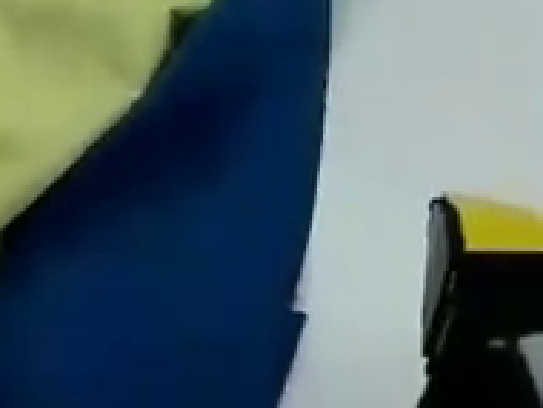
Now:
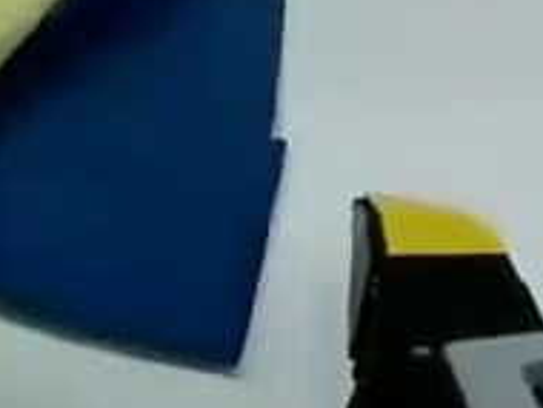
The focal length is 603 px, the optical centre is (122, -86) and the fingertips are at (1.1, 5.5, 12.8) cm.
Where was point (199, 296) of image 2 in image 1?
out of view
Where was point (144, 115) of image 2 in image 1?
[172, 270]
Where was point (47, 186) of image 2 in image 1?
[74, 330]
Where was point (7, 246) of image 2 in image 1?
[33, 384]
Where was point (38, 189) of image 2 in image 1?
[65, 331]
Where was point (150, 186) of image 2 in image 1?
[173, 343]
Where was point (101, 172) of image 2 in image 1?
[127, 323]
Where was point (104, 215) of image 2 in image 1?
[128, 365]
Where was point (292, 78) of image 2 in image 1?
[319, 242]
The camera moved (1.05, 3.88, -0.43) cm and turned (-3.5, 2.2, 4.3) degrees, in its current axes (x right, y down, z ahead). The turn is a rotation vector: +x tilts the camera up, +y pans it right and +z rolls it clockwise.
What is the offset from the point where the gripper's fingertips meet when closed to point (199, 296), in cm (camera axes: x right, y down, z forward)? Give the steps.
In image 1: out of view, so can't triangulate
Depth by eye ≈ 12.5 cm
Right of the camera ≈ 1.9 cm
Down from the camera ≈ 9.3 cm
Offset = (right, down, depth) − fingertips = (1.9, 9.3, 12.5) − (1.1, 5.5, 12.8) = (0.8, 3.8, -0.3) cm
Is that point where the fingertips would close? no
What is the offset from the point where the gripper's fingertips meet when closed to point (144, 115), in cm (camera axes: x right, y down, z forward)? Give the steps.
In image 1: (172, 270)
Lens distortion: too large to triangulate
Depth by eye ≈ 17.6 cm
Right of the camera ≈ 0.7 cm
Down from the camera ≈ 6.1 cm
Offset = (right, down, depth) − fingertips = (0.7, 6.1, 17.6) − (1.1, 5.5, 12.8) = (-0.4, 0.6, 4.8) cm
Is that point where the fingertips would close? no
